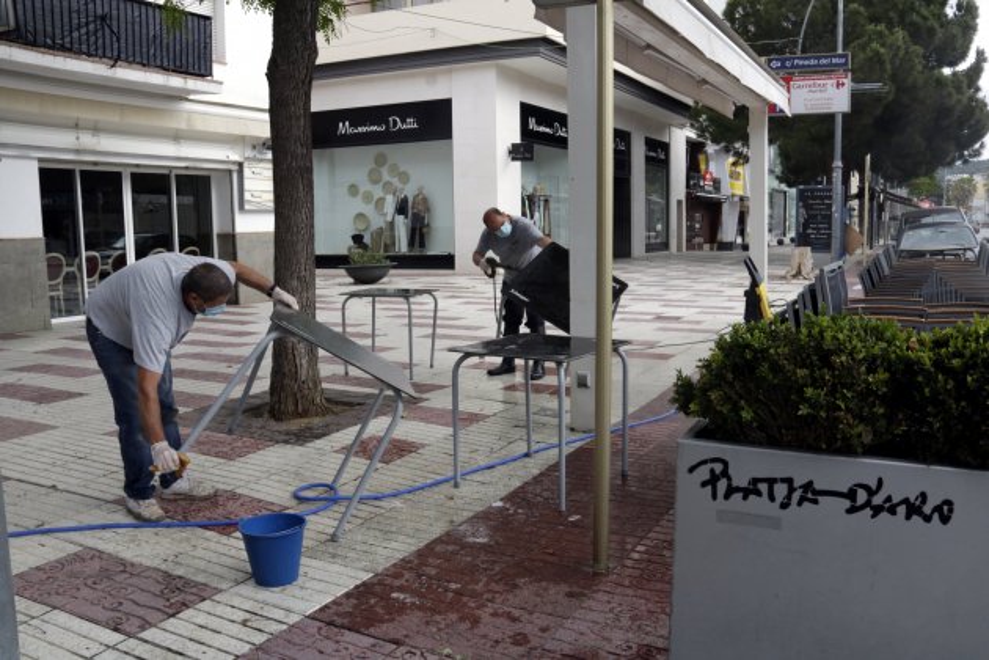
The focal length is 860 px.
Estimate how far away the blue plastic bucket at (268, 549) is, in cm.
367.0
